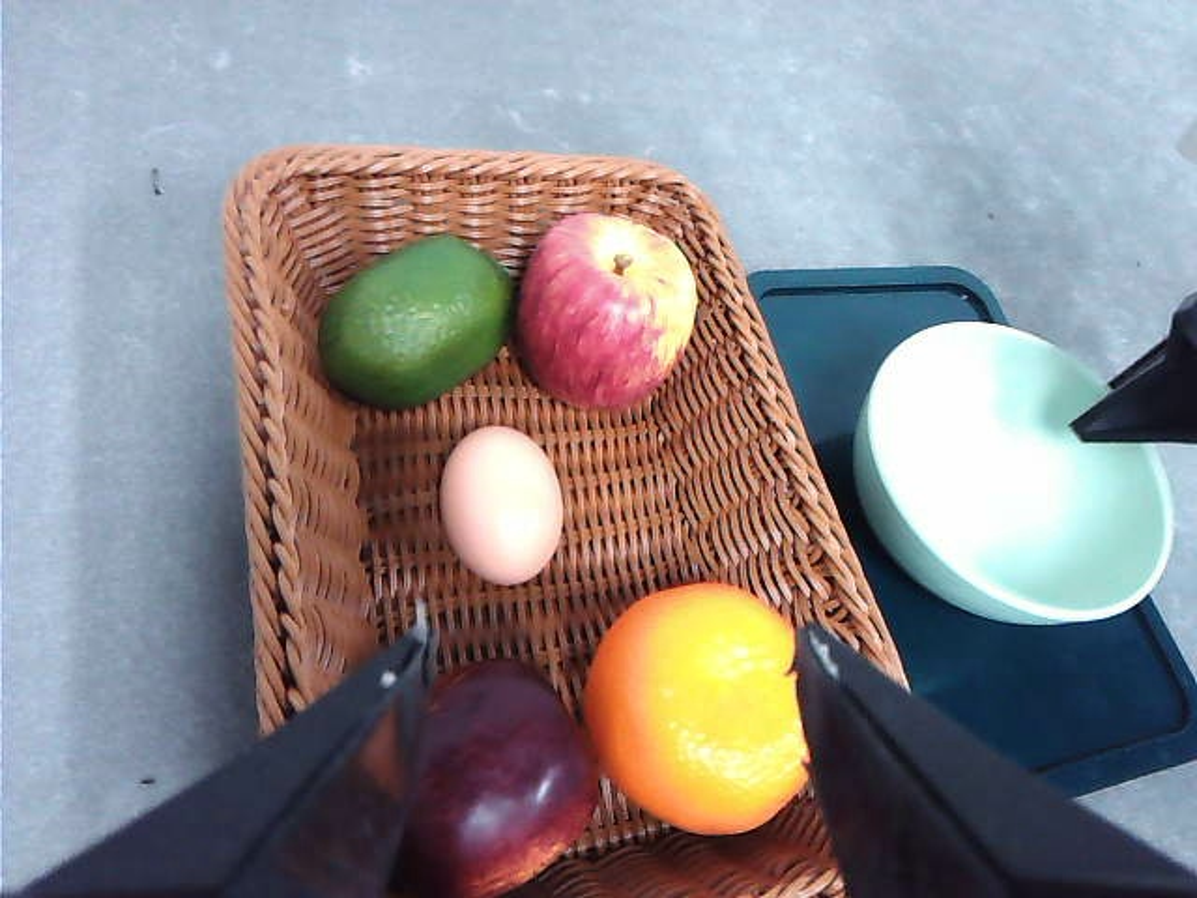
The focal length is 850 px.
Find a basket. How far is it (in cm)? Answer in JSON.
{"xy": [292, 470], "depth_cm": 26.7}
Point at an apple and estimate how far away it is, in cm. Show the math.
Pixel: (608, 309)
Opposite edges: (598, 406), (616, 216)
Span in the image = √((616 - 598)² + (406 - 216)²) = 191 px
Actual span ≈ 7.6 cm
Distance = focal length · actual span / span in the image = 850 · 7.6 / 191 = 33.8 cm
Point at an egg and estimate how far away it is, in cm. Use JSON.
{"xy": [502, 506], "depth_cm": 29.5}
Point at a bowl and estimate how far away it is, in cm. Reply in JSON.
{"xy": [1009, 470], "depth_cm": 41.5}
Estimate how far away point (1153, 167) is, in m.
0.627
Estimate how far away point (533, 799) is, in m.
0.233
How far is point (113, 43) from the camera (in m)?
0.414
